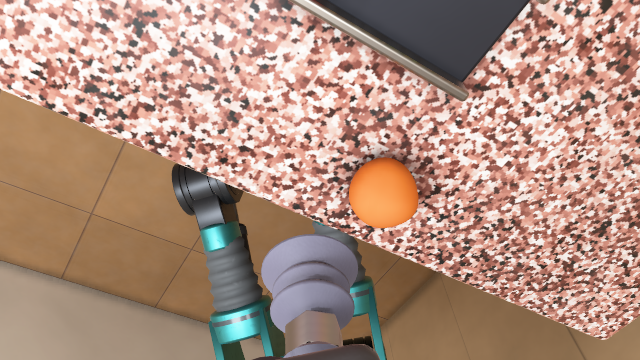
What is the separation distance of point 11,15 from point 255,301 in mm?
655

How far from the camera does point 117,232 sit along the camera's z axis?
1515 millimetres

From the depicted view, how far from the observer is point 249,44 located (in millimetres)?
323

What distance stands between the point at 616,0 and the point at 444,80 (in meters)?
0.119

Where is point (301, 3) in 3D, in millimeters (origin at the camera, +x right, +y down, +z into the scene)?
(-10, -98, 286)

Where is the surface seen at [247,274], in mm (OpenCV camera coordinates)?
(-125, 163, 890)

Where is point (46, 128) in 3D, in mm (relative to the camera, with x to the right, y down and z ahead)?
(-686, -129, 1297)

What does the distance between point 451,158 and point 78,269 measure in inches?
58.99

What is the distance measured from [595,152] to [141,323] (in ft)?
5.096

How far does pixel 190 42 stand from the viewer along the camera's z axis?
319mm

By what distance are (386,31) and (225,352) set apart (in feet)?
2.313

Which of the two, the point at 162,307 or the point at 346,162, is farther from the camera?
the point at 162,307

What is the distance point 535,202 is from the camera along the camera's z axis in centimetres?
41.9

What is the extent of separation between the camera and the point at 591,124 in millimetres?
378

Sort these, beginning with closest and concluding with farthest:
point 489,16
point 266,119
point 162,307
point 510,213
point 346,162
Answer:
point 489,16 < point 266,119 < point 346,162 < point 510,213 < point 162,307

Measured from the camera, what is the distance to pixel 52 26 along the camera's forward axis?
30.7cm

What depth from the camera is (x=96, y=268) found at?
159.5 cm

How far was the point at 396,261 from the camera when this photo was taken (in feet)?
5.494

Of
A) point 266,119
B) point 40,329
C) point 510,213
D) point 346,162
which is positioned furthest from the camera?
point 40,329

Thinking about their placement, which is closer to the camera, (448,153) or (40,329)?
(448,153)

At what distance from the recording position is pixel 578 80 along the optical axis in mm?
355

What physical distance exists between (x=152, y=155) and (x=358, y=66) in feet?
3.713

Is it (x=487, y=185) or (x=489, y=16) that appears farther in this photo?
(x=487, y=185)
